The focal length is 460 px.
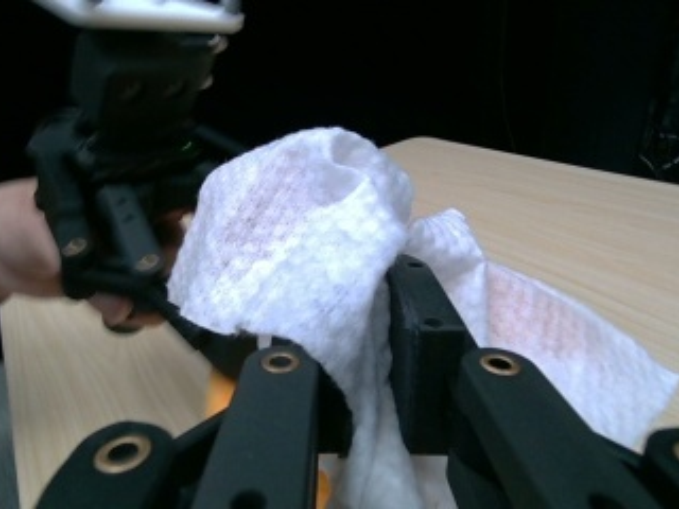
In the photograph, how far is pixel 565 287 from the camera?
34.8 cm

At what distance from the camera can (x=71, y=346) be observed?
0.34 m

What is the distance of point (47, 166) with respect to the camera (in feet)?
0.54

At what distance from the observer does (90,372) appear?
0.31 meters

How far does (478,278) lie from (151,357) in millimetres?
279

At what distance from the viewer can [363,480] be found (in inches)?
3.14

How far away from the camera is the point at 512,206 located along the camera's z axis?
478 millimetres

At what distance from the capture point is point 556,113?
5.309 ft

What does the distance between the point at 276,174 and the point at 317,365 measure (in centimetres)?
3.4

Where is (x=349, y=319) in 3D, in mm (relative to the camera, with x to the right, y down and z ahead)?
(2, 11, 82)

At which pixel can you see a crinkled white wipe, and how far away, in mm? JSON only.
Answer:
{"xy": [291, 232], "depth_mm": 81}

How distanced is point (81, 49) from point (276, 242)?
5.59 inches

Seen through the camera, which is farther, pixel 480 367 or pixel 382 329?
pixel 382 329

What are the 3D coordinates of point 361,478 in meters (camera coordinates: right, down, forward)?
(0.004, 0.039, 0.080)

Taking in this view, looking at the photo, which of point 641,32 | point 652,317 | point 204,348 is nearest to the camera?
point 204,348

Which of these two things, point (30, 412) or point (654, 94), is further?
point (654, 94)

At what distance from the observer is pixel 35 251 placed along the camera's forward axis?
210mm
